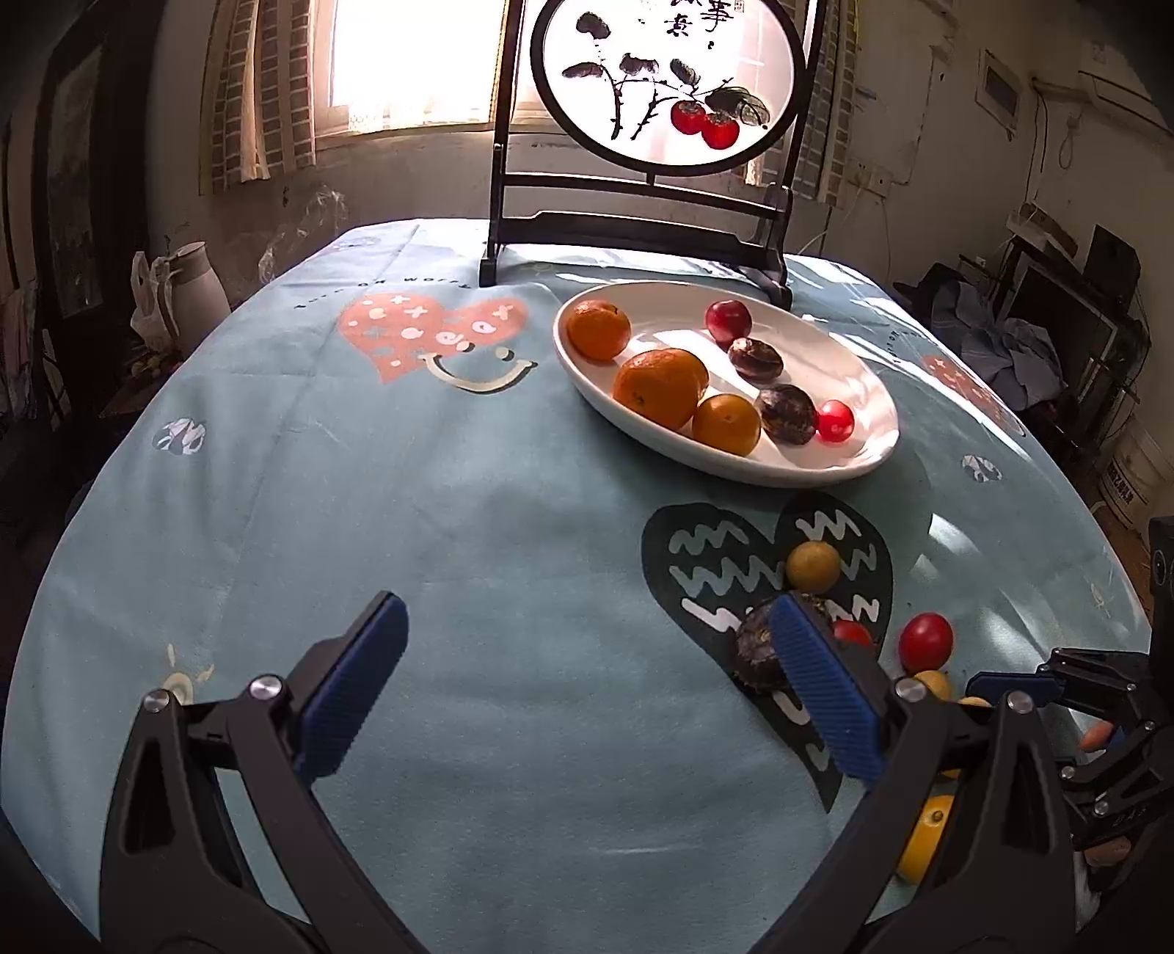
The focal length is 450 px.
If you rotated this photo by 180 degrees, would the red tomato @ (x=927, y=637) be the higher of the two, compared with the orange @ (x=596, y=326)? yes
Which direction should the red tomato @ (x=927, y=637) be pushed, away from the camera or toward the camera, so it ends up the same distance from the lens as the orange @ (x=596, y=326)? away from the camera
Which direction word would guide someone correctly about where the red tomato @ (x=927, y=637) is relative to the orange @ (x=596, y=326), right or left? right
